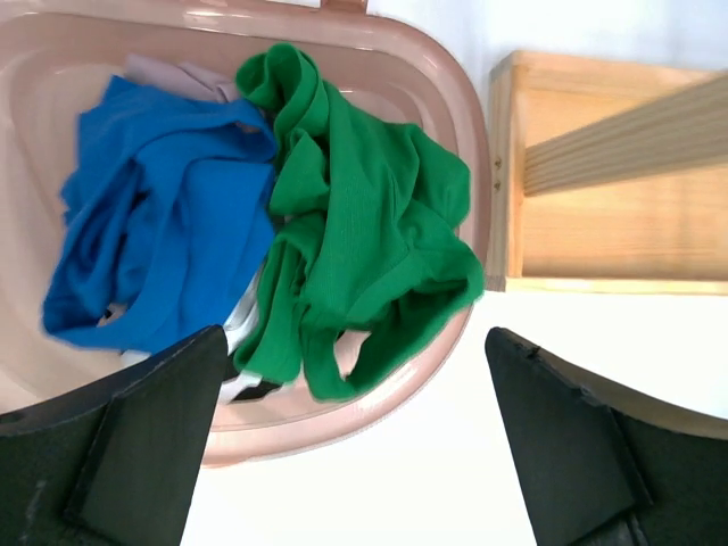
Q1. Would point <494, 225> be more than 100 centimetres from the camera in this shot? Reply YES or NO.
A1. NO.

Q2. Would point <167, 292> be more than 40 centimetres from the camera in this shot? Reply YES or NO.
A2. NO.

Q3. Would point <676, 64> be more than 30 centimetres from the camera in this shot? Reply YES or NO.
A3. YES.

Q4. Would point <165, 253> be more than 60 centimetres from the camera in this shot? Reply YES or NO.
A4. NO.

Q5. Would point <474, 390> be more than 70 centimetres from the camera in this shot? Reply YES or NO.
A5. NO.

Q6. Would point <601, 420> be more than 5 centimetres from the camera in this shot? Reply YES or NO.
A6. YES.

